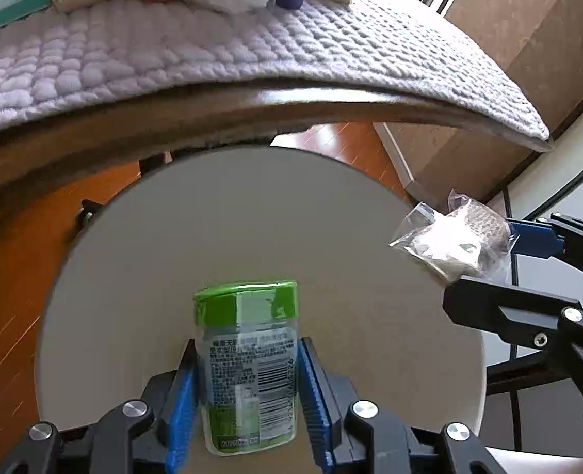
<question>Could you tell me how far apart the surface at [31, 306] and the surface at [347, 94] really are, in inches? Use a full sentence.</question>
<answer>The estimated distance from the surface at [347, 94] to the surface at [31, 306] is 42.0 inches.</answer>
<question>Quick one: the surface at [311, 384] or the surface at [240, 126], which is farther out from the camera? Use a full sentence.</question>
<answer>Given the surface at [240, 126] and the surface at [311, 384], the farther one from the lens is the surface at [240, 126].</answer>
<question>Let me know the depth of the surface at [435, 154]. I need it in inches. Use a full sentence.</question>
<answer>The estimated depth of the surface at [435, 154] from the camera is 49.7 inches.</answer>
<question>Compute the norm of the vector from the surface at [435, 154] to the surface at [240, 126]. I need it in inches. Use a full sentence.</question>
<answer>The Euclidean distance from the surface at [435, 154] to the surface at [240, 126] measures 53.8 inches.</answer>
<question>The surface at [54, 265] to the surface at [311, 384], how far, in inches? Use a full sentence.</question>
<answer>A string stretched from the surface at [54, 265] to the surface at [311, 384] would measure 41.9 inches.</answer>
